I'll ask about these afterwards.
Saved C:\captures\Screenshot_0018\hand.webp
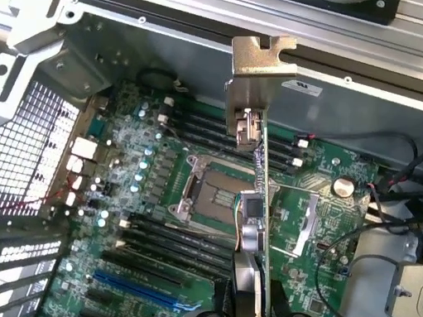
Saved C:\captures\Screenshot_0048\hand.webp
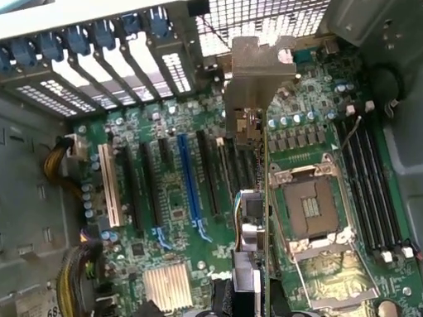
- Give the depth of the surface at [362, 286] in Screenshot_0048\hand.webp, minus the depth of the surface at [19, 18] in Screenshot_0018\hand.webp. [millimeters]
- 85 mm
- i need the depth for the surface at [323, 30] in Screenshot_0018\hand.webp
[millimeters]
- ~390 mm
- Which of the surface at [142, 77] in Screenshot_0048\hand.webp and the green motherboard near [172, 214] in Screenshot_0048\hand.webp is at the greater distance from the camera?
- the green motherboard near [172, 214] in Screenshot_0048\hand.webp
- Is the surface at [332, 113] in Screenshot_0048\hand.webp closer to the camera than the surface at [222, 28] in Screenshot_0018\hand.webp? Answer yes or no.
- no
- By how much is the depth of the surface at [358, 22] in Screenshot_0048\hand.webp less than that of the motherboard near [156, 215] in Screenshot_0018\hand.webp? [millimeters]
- 75 mm
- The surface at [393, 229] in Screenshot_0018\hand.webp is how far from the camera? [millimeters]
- ~329 mm
